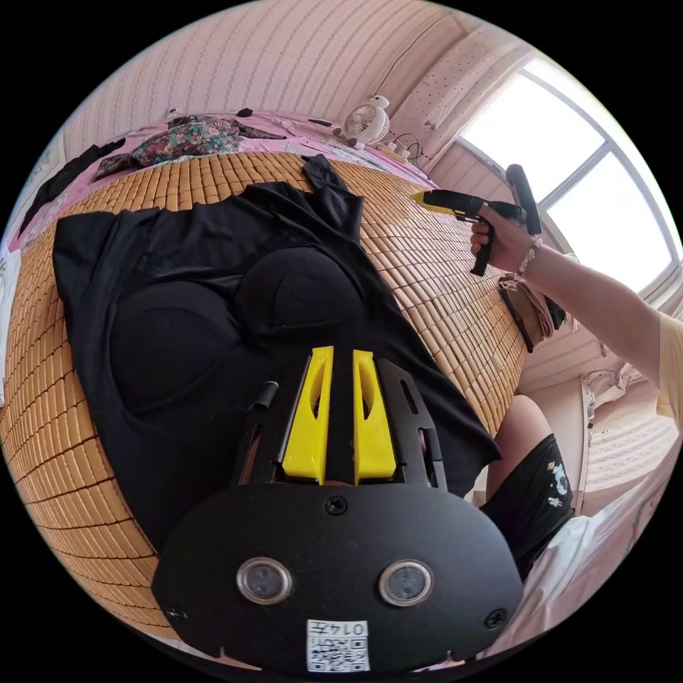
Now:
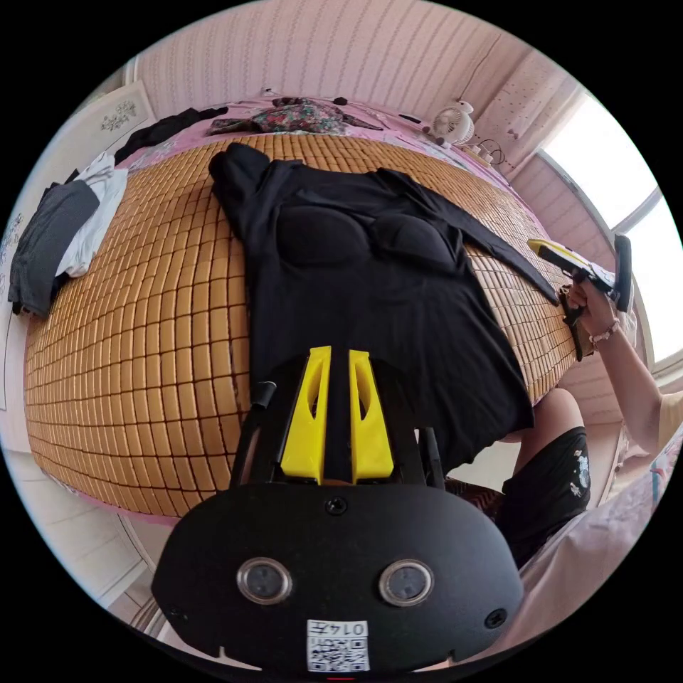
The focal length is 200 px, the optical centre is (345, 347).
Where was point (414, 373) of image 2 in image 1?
hidden
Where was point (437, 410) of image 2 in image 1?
hidden
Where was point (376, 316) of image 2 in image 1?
hidden
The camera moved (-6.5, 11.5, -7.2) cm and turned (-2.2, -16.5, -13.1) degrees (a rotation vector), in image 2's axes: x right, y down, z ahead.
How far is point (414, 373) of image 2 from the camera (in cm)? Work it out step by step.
In image 1: hidden, so can't triangulate
Depth ~ 23.6 cm
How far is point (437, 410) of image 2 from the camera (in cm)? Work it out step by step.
In image 1: hidden, so can't triangulate
Depth ~ 22.9 cm
